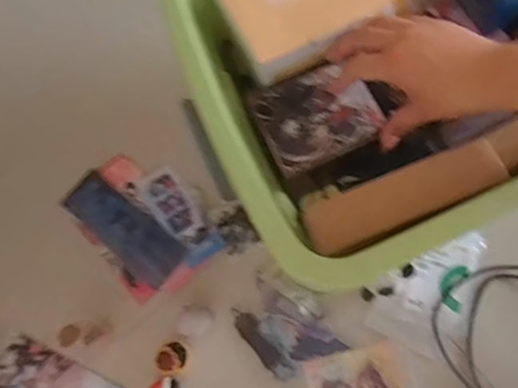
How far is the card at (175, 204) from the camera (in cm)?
67.2
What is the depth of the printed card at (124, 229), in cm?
65.8
